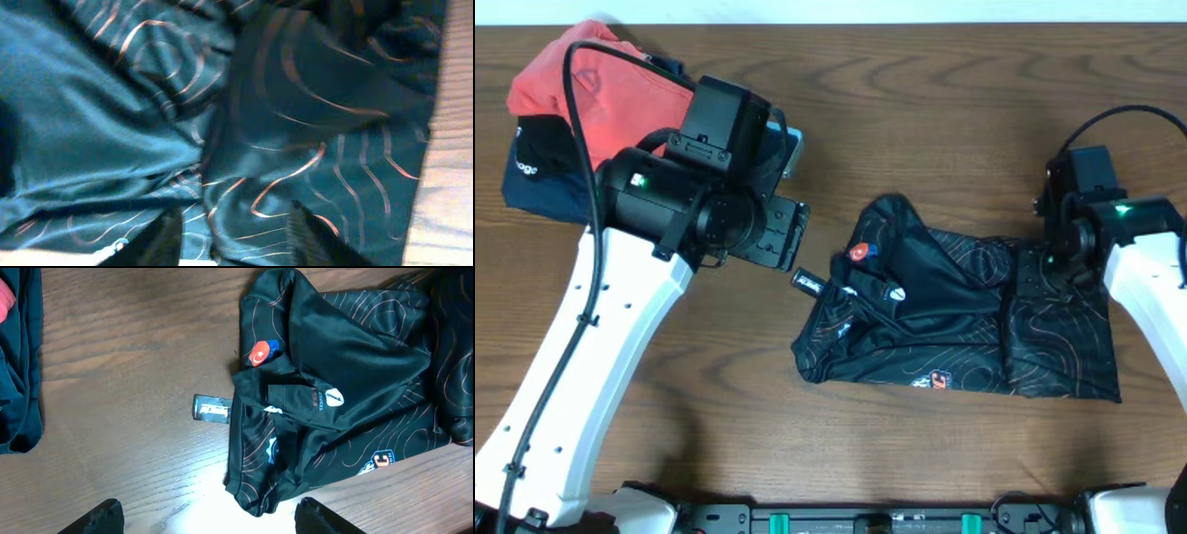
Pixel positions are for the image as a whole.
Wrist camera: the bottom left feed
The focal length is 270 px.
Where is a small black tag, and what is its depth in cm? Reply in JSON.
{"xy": [212, 408], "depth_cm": 32.5}
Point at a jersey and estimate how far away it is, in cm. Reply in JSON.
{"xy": [333, 392], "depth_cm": 30.1}
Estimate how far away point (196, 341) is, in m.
0.32
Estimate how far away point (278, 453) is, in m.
0.33
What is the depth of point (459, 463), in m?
0.36
